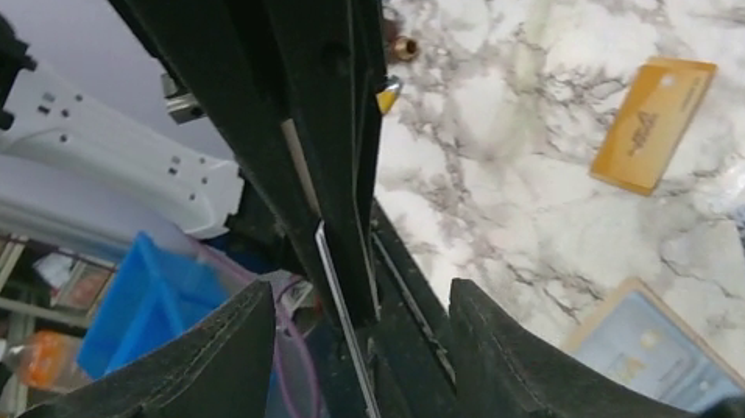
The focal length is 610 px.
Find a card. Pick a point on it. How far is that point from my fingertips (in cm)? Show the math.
Where the fingertips would meet: pixel (360, 288), depth: about 14.9 cm
Card: pixel (667, 91), depth: about 41.7 cm
Forward = object depth - fingertip depth = 41.7 - 14.9 = 26.8 cm
Right of the fingertips: about 19.9 cm
Down from the fingertips: about -9.9 cm
Straight-line distance = sqrt(forward^2 + right^2 + down^2) = sqrt(26.8^2 + 19.9^2 + (-9.9)^2) = 34.8 cm
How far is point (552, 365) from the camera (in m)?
0.088
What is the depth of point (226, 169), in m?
0.538
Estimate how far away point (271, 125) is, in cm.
15.9
